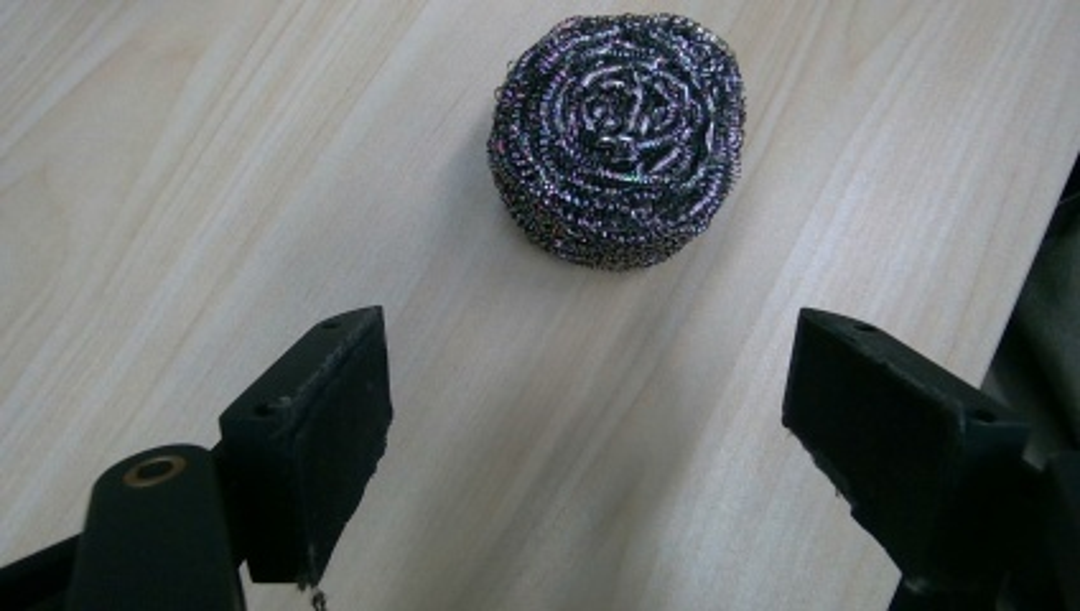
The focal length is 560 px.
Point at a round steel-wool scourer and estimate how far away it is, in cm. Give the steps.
Position in the image: (620, 115)
Edge pixels: (487, 142), (739, 142)
Size in the image = 739 - 487 = 252 px
Actual size ~ 5.5 cm
Depth = focal length * actual size / size in the image = 560 * 5.5 / 252 = 12.2 cm
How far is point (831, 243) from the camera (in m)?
0.15
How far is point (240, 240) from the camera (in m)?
0.15
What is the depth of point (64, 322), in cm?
14.6
